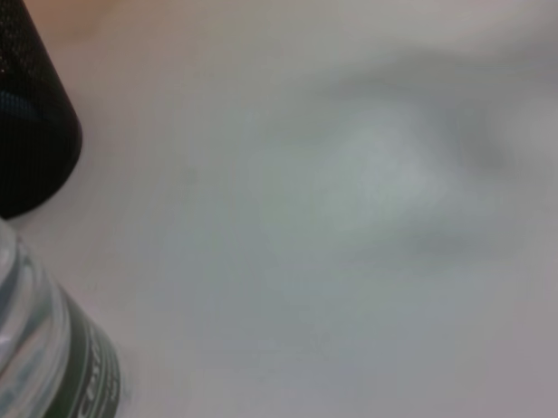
Depth to pixel <131, 218>, please. Answer: 0.243 m
Depth to pixel <495, 266>, please. Answer: 0.235 m
Depth to pixel <98, 329>, please. Answer: 0.173 m
Depth to pixel <179, 399>, please. Answer: 0.206 m
Depth to pixel <437, 401>, please. Answer: 0.208 m
Depth to pixel <524, 248>, please. Answer: 0.240 m
